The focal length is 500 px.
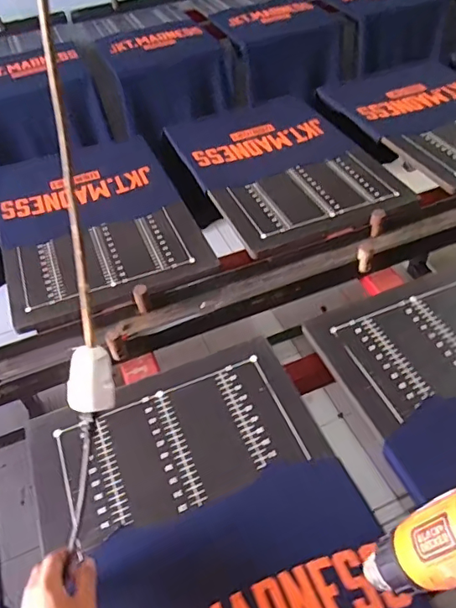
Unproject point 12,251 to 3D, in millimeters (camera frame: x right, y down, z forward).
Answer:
(-466, -114, 1078)

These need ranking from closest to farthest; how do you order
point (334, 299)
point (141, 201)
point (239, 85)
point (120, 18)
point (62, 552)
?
point (62, 552)
point (334, 299)
point (141, 201)
point (239, 85)
point (120, 18)

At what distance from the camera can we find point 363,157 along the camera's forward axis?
4.133 ft

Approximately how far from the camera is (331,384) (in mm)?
811

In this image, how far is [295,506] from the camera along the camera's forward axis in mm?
648

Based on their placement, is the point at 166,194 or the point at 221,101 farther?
the point at 221,101

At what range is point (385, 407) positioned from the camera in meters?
0.745

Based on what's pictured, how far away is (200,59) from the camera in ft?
6.395

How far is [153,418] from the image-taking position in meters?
0.757

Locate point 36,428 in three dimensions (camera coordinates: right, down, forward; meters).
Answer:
(-0.293, 0.191, 0.760)

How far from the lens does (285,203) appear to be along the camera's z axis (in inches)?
44.89

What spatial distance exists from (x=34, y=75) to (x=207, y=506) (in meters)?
1.809

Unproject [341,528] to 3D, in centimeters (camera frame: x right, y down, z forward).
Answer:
(14.3, 28.2, 62.5)

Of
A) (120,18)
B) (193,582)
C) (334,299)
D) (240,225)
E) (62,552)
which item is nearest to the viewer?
(62,552)

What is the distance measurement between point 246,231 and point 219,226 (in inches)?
2.64

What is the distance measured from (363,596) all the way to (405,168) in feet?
3.193

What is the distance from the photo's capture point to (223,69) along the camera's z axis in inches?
77.20

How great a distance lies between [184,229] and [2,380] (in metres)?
0.487

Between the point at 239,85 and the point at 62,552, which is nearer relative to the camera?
the point at 62,552

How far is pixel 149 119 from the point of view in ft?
6.399

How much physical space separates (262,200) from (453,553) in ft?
2.858

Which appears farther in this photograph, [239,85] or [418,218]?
[239,85]

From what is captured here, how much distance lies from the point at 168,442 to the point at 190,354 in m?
0.217
